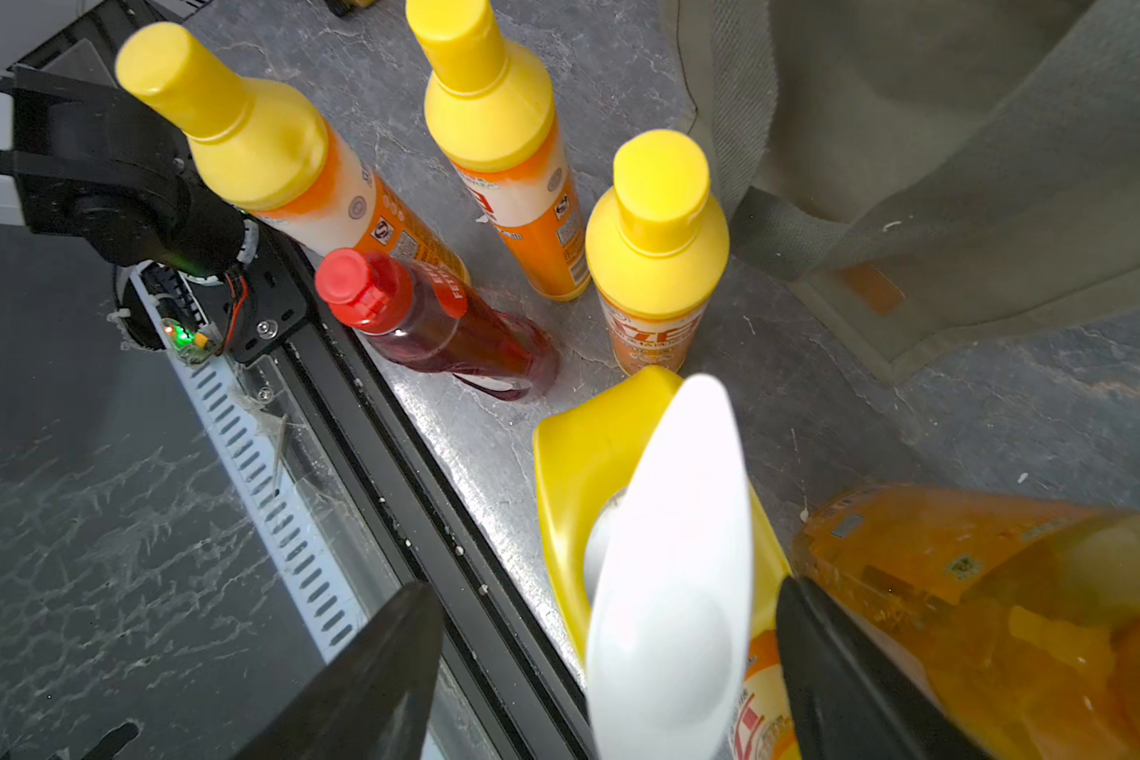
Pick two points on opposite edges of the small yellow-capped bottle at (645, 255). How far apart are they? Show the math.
Actual size ≈ 5.0 cm
Edges: (592, 271), (727, 232)
Size in pixels = √((727 − 592)² + (271 − 232)²) = 141 px
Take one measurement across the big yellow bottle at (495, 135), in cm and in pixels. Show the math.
Actual size ≈ 4.8 cm
Edges: (442, 149), (557, 121)
Size in pixels = √((557 − 442)² + (149 − 121)²) = 118 px
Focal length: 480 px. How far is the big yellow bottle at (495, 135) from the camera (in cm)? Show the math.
Distance from the camera = focal length × actual size / size in pixels = 480 × 4.8 / 118 = 19.5 cm
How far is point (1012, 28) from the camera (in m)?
0.138
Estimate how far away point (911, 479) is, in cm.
33.4
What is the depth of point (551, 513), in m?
0.144
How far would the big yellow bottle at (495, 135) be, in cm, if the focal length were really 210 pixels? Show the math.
Distance from the camera = focal length × actual size / size in pixels = 210 × 4.8 / 118 = 8.5 cm
